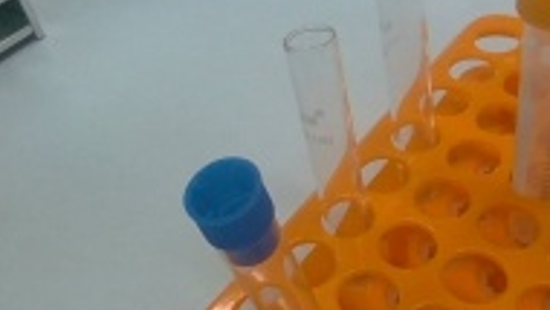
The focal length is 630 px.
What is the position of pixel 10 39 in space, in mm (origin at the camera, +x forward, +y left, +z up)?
(416, 181, 79)

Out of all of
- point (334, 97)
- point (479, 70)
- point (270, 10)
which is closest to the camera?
point (334, 97)

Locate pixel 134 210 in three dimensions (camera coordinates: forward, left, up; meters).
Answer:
(0.300, 0.068, -0.026)

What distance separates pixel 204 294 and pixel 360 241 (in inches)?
3.28

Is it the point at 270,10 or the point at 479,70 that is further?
the point at 270,10

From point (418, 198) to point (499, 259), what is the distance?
0.034m

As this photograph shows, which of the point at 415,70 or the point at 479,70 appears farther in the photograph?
the point at 479,70

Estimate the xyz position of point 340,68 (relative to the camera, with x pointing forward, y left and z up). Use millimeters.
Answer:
(177, -18, 25)

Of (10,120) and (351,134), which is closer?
(351,134)

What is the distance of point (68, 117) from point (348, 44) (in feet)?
0.555

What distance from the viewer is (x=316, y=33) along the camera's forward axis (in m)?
0.178

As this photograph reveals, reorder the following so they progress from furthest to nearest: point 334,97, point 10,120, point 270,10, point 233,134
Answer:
point 270,10
point 10,120
point 233,134
point 334,97

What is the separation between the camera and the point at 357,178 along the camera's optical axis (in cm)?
20.4

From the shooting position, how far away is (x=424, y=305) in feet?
0.610

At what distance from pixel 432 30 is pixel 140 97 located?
0.567 ft

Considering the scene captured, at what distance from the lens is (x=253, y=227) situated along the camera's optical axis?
12.2cm

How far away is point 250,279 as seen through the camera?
138 millimetres

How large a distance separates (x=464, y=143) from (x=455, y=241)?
1.77 inches

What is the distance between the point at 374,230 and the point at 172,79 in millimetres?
201

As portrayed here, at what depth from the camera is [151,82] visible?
373mm

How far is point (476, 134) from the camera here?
0.754ft

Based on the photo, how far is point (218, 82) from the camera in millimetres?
362

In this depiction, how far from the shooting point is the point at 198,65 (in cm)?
37.8
